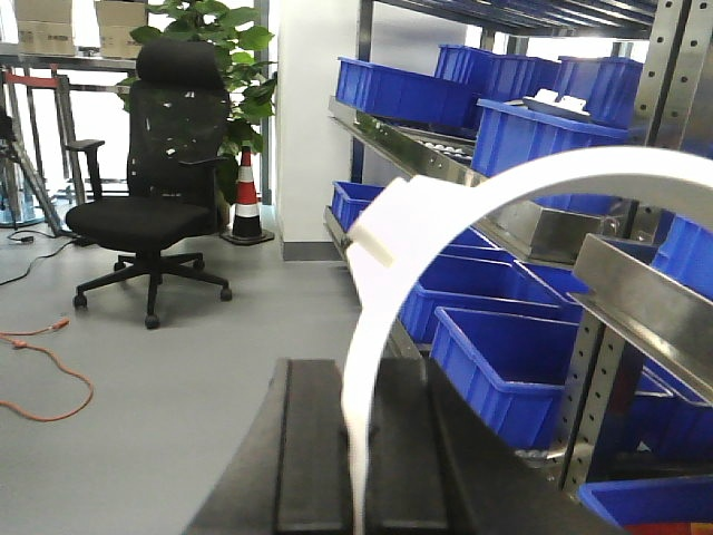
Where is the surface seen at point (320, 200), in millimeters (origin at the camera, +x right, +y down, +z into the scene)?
(-196, -266, 2929)

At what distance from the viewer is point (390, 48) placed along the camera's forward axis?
2643mm

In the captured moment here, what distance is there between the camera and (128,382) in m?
1.917

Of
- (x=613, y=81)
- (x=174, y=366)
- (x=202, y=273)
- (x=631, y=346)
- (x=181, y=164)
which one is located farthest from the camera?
(x=202, y=273)

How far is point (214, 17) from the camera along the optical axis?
3.221 metres

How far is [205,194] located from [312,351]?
97.2 cm

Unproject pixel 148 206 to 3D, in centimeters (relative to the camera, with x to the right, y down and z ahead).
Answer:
(-92.1, -19.3, 246.2)

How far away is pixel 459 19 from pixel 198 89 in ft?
3.920

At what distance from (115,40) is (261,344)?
1991mm

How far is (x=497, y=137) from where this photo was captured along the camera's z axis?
4.000 feet

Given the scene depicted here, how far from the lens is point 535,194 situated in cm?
10.7

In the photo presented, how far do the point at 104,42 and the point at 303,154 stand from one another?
1.296 metres

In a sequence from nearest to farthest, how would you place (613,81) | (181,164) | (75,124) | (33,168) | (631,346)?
(631,346) → (613,81) → (181,164) → (33,168) → (75,124)

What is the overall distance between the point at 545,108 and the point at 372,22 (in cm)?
163.4

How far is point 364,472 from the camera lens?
0.263 ft

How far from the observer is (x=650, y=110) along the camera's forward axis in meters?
0.927

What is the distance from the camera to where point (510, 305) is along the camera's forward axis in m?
1.583

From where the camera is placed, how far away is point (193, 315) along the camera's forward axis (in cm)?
238.4

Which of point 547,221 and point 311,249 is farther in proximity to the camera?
point 311,249

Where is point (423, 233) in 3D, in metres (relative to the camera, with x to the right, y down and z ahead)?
(0.013, -0.003, 0.108)

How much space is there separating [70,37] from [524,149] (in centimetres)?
292.7

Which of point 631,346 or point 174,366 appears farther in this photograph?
point 174,366

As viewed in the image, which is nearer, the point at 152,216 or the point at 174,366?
the point at 174,366
